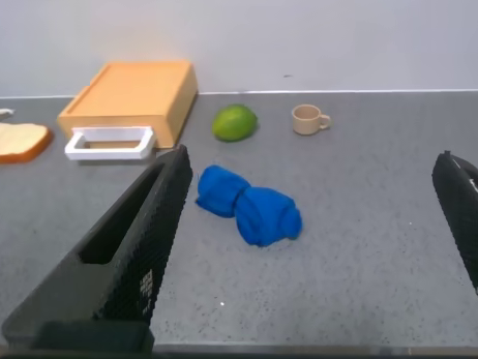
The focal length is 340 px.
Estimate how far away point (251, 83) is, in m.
0.770
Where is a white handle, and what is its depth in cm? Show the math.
Position in the image: (136, 132)
Edges: (67, 144), (154, 142)
Size in the image = √((154 - 67)² + (144 - 142)²) = 87 px
True size ≈ 15.4 cm
Distance from the camera = focal length · true size / size in the image = 340 · 15.4 / 87 = 60.2 cm
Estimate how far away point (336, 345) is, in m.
0.373
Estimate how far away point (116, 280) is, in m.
0.071
